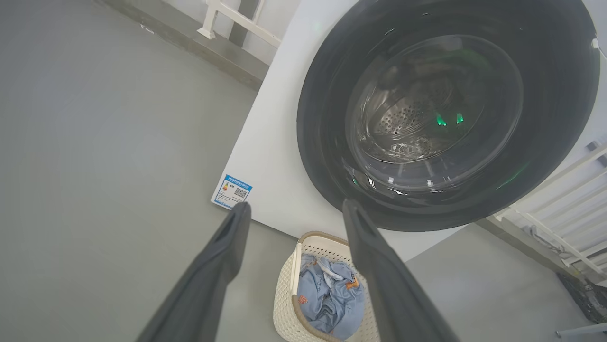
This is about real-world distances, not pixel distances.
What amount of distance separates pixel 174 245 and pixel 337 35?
1.571 feet

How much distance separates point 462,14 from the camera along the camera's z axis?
0.29 meters

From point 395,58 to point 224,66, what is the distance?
0.77m

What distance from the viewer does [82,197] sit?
43.4 centimetres

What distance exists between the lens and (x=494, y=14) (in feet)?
0.91

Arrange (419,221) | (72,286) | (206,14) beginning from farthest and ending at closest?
(206,14), (419,221), (72,286)

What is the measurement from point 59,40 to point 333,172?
0.89 m

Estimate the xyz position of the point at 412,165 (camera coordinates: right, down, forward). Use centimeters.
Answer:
(23.9, -0.3, 50.1)

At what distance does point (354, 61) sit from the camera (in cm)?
32.9

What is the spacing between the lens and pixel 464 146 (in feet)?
1.52

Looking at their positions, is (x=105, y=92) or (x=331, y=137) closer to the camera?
(x=331, y=137)

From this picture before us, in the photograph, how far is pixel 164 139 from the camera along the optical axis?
62.6cm

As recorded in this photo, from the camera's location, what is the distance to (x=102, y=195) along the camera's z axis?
455mm

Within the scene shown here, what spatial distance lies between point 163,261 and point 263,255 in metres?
0.21

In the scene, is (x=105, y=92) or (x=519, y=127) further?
(x=105, y=92)

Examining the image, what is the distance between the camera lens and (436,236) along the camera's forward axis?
0.59 meters

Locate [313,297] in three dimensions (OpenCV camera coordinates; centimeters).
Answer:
(2.4, 26.7, 47.8)

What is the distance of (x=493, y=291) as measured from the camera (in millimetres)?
1030

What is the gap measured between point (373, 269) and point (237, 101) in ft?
2.96

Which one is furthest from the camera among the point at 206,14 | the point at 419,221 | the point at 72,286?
the point at 206,14

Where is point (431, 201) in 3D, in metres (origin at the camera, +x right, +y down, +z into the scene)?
(0.267, 0.071, 0.477)

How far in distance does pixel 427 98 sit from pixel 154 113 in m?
0.69
